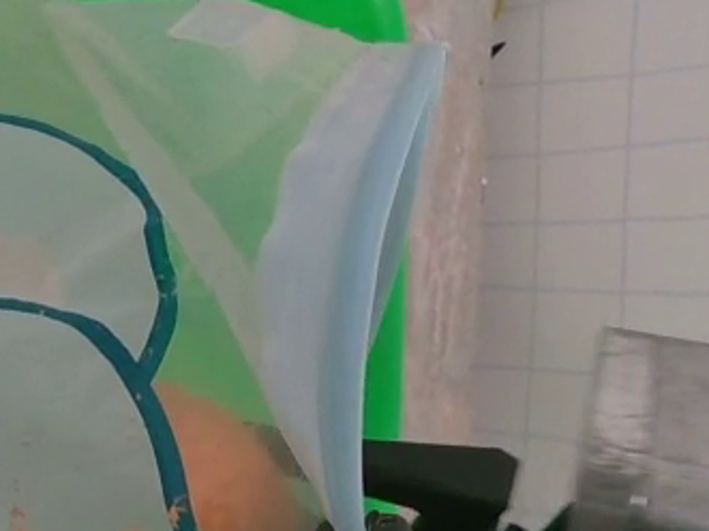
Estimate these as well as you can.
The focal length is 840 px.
From where the camera sits, does pixel [703, 377] lie nearer than pixel [611, 185]? Reply YES or NO.
YES

Guess how far pixel [508, 189] is from the lens. Answer in a sentence.
Looking through the camera, pixel [508, 189] is about 86.4 cm away.

Determine whether pixel [480, 341] is positioned at a distance of less than 37 cm from the camera. Reply YES or NO.
NO

